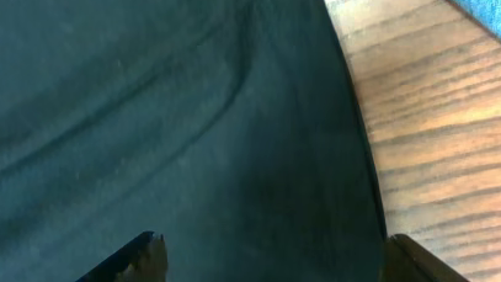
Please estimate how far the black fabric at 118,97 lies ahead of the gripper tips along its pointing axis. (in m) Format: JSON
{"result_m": 0.076}

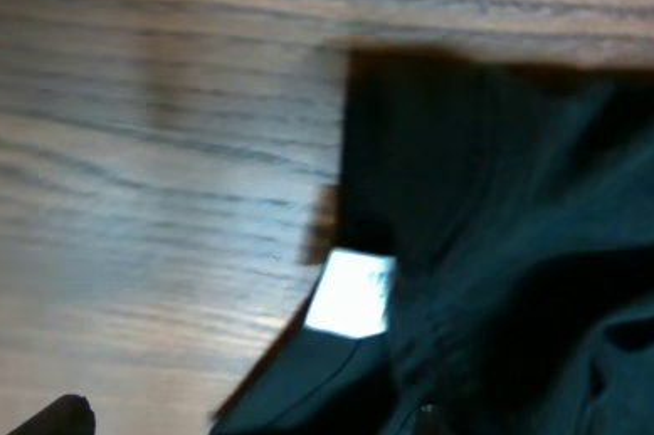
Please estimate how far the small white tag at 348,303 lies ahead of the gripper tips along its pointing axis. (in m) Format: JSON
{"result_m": 0.047}

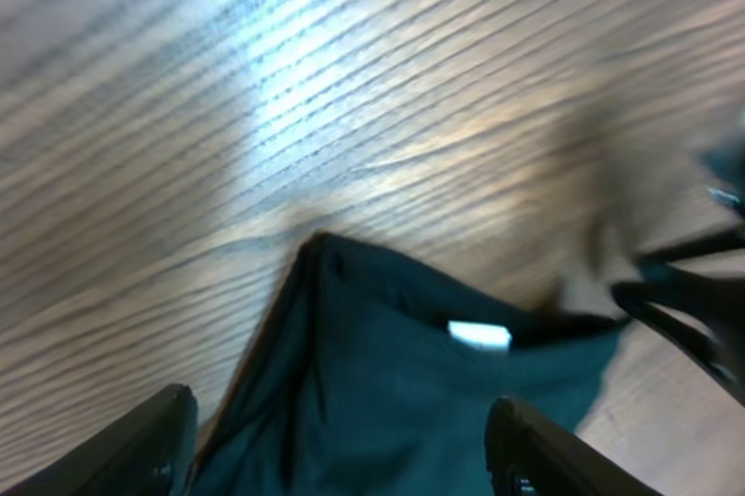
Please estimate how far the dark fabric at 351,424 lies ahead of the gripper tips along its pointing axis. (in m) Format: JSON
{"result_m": 0.098}

